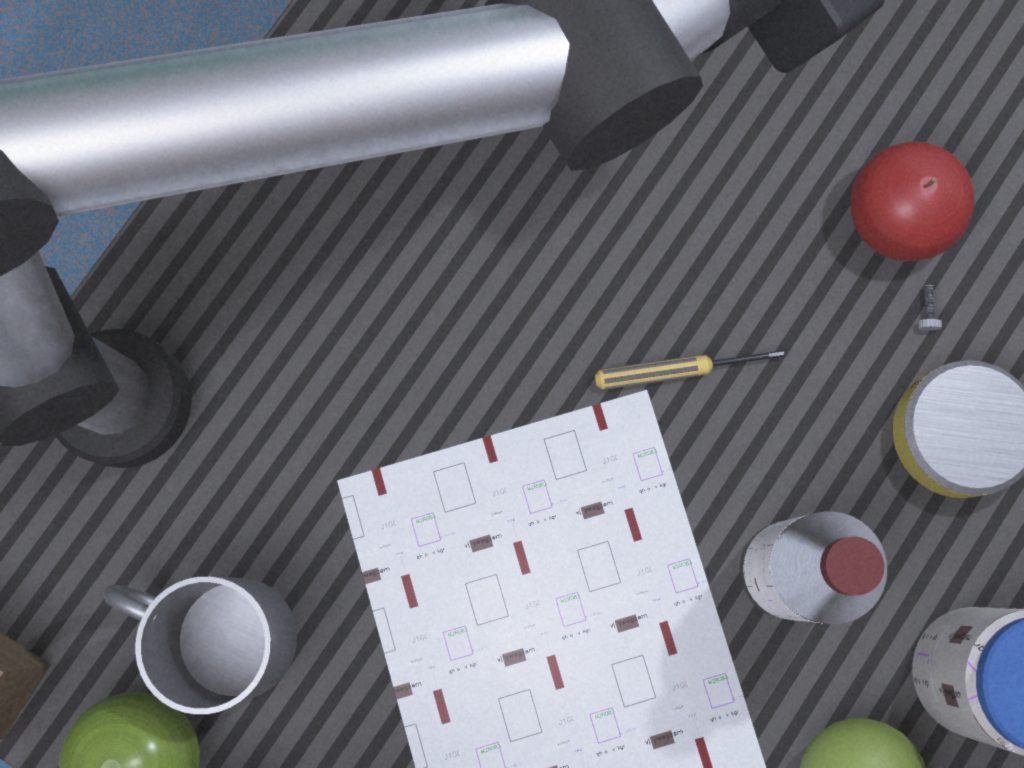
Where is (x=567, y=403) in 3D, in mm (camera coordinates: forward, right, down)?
(834, 36, 13)

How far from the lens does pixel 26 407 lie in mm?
630

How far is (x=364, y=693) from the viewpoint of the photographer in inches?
31.69

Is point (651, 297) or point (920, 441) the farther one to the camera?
point (651, 297)

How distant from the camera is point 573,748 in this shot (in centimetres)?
79.9

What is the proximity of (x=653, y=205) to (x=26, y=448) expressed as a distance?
44.2 cm

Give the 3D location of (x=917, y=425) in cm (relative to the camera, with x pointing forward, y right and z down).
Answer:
(79.6, 25.3, 2.6)

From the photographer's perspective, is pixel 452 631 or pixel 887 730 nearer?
pixel 887 730

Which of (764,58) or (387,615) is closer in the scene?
(387,615)

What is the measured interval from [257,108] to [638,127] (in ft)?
0.528

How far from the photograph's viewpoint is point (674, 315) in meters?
0.843

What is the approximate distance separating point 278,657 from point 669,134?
0.425 m

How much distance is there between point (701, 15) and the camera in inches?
21.39

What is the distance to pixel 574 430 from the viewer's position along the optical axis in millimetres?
831

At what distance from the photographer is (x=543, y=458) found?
0.828 m

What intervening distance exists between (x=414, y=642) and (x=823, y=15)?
44.9cm

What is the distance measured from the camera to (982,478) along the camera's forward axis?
79.0 centimetres
